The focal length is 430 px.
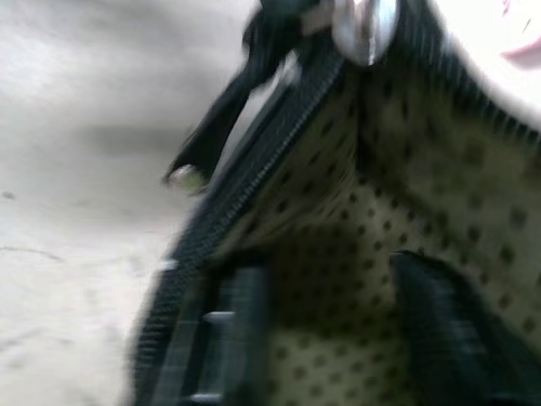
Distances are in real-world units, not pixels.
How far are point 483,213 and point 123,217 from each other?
0.403ft

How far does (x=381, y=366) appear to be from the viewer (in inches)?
4.53

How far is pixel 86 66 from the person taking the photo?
7.35 inches

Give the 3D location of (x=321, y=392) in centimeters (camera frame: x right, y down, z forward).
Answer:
(1.4, 5.1, 11.2)

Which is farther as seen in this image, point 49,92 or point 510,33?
point 510,33

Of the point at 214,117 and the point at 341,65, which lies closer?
the point at 341,65

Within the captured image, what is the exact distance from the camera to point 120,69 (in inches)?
7.58

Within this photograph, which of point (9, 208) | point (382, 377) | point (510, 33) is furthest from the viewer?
point (510, 33)

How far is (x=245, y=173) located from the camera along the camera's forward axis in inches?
2.80

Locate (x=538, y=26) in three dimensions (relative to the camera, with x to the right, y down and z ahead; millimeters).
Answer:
(203, -134, 321)

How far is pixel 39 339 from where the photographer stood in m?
0.129

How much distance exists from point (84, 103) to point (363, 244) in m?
0.128

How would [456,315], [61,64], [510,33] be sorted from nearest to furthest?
[456,315] < [61,64] < [510,33]

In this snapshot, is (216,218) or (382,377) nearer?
(216,218)

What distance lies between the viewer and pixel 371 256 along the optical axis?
11.8 cm

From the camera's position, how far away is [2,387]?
0.120m

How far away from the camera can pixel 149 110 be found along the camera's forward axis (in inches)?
7.38

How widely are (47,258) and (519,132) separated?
139 mm

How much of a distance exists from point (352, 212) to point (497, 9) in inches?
12.17

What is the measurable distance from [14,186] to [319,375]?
0.120 meters

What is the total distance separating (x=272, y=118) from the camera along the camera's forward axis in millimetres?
72

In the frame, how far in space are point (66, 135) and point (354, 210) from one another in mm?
116

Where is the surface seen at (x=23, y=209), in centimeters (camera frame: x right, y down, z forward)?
(-8.4, 0.2, 14.7)
